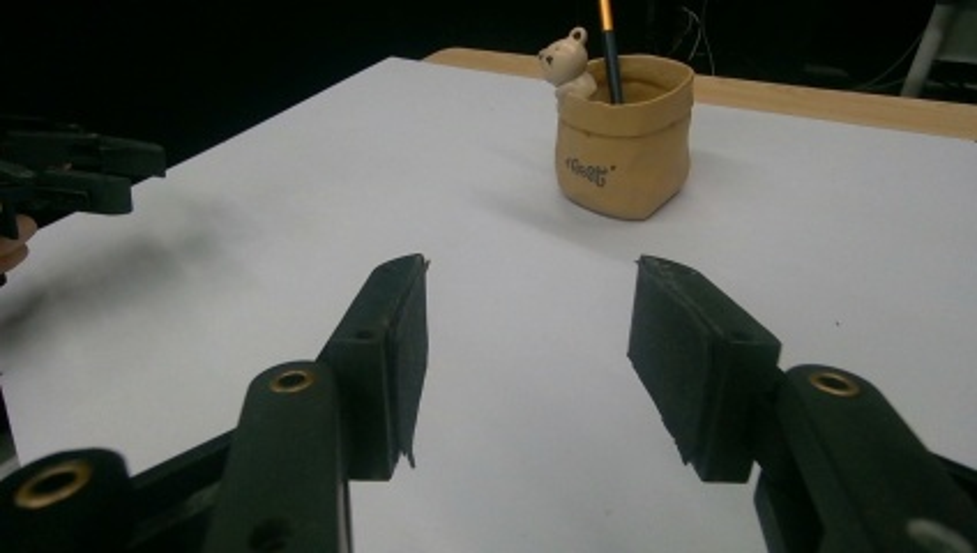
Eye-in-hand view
<question>With the gripper opened to 4 in, will the tan cup fit between the fingers?</question>
<answer>Yes.</answer>
